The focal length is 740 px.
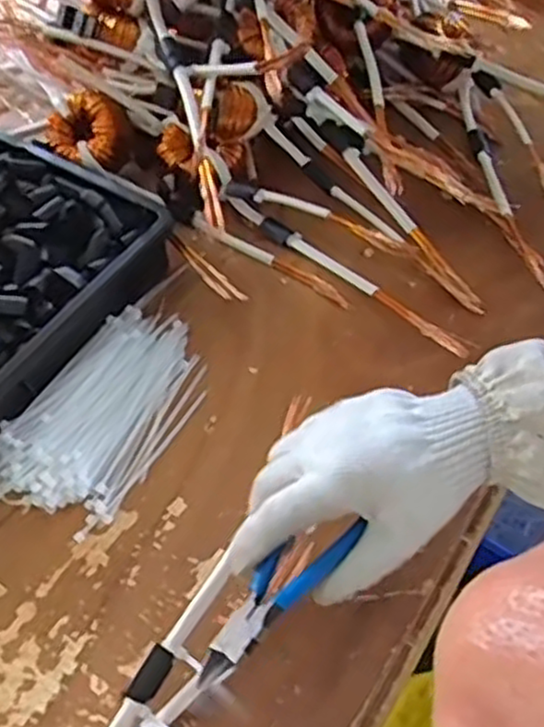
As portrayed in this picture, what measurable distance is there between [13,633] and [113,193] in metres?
0.36

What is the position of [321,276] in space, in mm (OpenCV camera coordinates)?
(44, -76, 645)

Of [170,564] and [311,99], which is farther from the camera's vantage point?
[311,99]

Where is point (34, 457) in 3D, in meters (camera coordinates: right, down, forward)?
(-0.175, 0.069, 0.556)

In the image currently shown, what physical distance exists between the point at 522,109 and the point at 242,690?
58.2cm

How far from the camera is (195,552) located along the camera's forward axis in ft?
1.71

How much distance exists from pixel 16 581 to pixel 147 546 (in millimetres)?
92

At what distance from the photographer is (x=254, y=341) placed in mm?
618

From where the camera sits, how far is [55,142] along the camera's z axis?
713mm

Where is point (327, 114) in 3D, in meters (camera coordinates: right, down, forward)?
(0.050, -0.218, 0.651)

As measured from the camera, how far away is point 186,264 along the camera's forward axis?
65.7 centimetres

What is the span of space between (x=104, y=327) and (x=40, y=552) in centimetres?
18.9

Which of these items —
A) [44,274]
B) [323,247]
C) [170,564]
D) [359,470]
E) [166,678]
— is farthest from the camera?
[323,247]

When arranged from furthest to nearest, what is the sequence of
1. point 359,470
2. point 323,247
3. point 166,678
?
point 323,247 > point 166,678 > point 359,470

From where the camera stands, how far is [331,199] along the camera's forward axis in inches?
26.58

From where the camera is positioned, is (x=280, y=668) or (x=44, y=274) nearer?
(x=280, y=668)

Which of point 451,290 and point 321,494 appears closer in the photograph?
point 321,494

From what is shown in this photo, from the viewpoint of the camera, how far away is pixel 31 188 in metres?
0.66

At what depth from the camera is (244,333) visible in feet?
2.04

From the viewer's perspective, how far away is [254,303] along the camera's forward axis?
2.085 feet

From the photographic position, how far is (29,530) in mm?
541

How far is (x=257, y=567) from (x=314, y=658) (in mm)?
119

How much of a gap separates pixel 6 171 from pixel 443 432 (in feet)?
1.54
